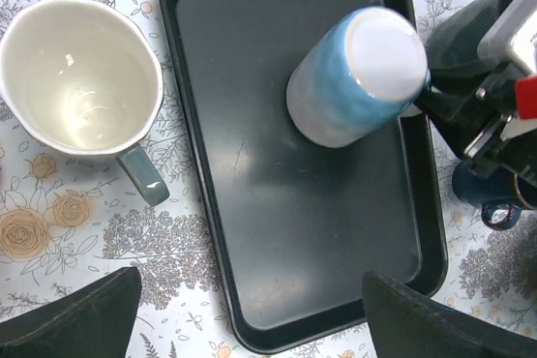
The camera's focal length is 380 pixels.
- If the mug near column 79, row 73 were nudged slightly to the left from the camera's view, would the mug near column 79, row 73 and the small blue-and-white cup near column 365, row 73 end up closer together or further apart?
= further apart
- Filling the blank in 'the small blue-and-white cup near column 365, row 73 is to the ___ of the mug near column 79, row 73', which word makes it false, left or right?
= left
